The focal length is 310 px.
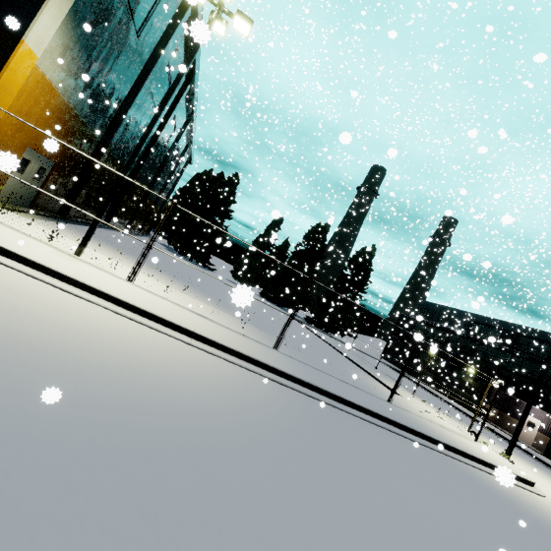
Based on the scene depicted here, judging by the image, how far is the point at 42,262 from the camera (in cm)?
748

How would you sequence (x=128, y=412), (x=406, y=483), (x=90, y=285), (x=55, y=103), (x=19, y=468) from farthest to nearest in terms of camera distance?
(x=55, y=103) > (x=90, y=285) > (x=406, y=483) > (x=128, y=412) > (x=19, y=468)

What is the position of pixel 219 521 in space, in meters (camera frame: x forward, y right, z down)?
(3.27, -0.55, 2.45)

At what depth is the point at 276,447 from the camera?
538 cm

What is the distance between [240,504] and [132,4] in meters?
19.2

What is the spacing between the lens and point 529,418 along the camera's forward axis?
31.6 meters

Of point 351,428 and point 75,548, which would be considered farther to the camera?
point 351,428

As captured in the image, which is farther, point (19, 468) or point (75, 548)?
point (19, 468)

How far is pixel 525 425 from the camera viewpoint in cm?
3163

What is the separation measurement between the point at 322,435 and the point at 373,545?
2.72m

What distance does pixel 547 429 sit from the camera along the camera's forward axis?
98.4 ft

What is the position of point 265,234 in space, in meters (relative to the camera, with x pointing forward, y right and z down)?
(43.48, -1.41, -5.73)

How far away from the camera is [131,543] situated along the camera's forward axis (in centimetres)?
262

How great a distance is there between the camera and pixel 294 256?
44602 millimetres

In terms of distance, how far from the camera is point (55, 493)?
2.69 metres

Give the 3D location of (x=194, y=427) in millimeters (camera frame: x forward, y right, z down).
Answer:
(4662, -1169, 2184)

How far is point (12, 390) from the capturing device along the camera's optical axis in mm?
3517

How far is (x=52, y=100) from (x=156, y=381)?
12.9 m

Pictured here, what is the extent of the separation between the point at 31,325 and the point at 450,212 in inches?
345

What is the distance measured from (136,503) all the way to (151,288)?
28.9ft

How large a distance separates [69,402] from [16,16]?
438 inches

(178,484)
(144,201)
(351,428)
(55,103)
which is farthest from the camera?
(144,201)

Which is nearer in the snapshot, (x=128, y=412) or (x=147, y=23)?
(x=128, y=412)
